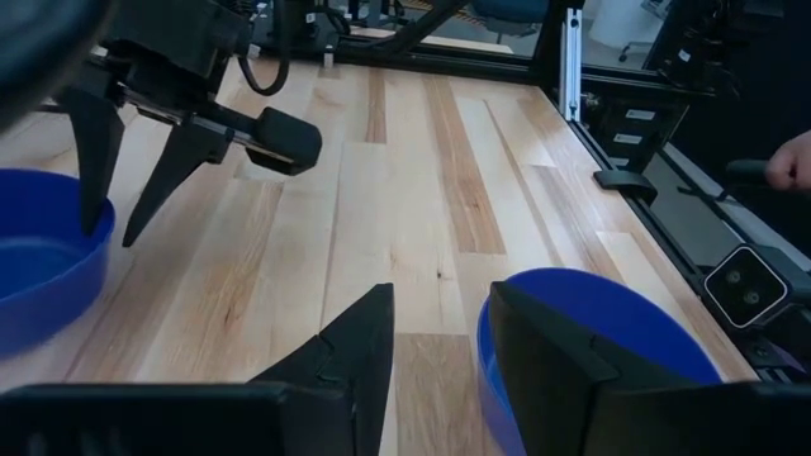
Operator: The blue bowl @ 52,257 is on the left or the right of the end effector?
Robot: left
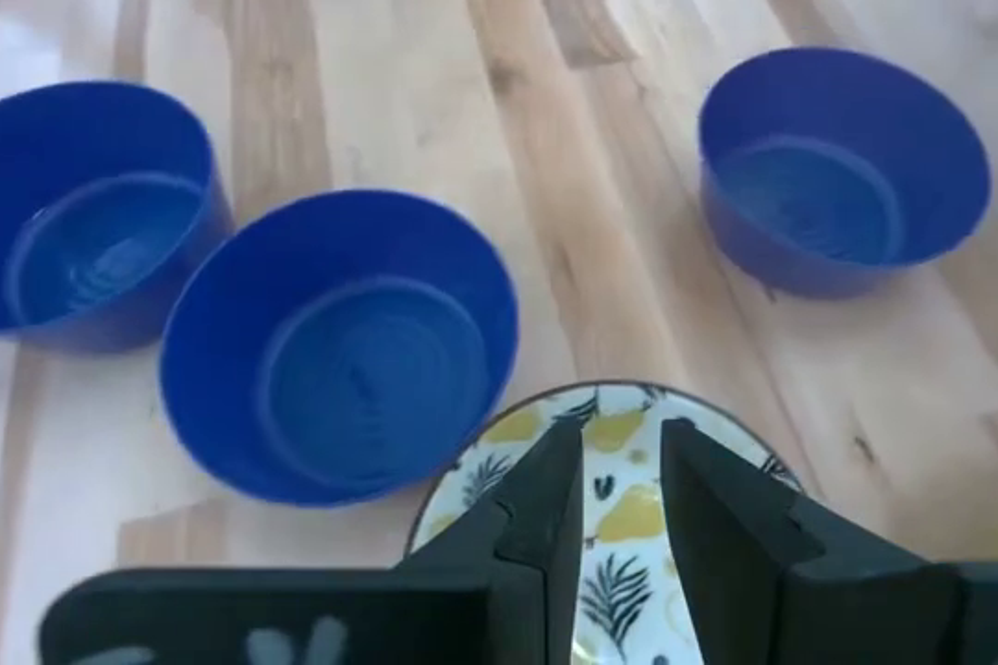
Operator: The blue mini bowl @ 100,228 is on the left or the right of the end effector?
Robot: left
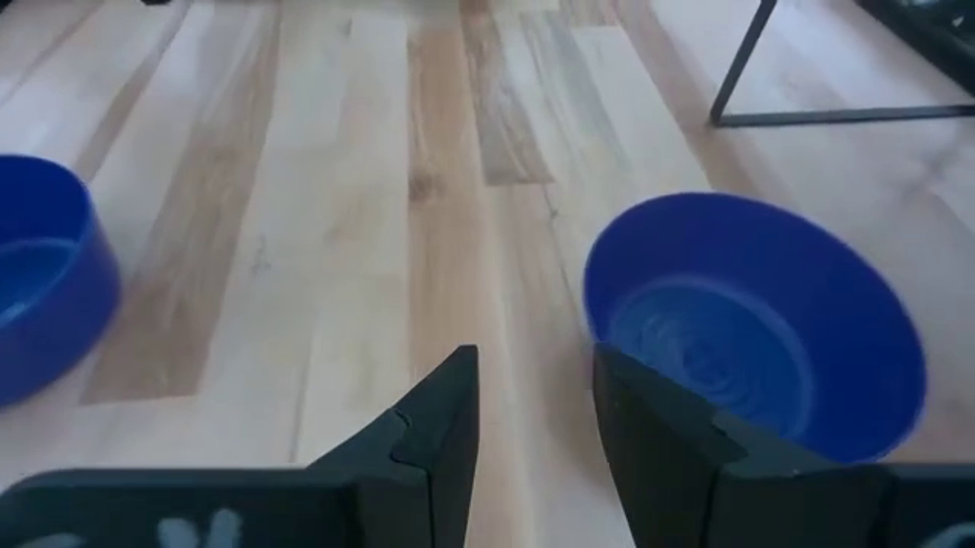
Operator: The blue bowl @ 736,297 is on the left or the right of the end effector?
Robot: right
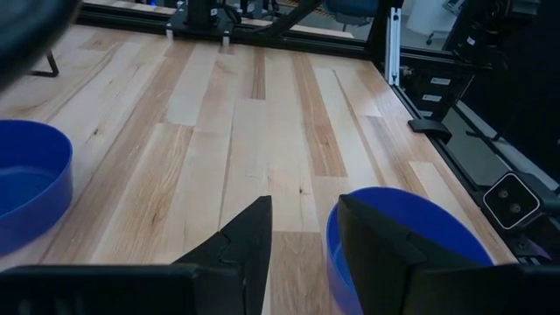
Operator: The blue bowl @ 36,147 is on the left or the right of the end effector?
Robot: left
